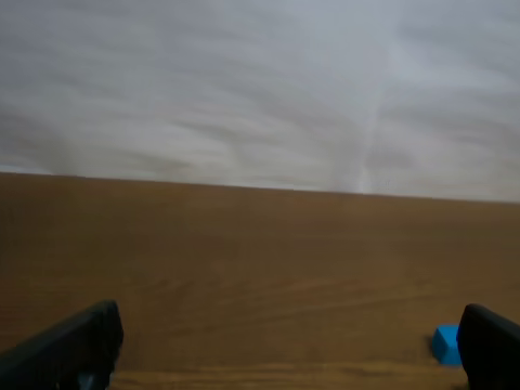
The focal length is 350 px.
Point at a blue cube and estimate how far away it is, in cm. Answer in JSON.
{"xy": [445, 345], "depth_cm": 34.7}
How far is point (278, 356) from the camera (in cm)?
33.8
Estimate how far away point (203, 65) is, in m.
0.564
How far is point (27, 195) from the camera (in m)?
0.543
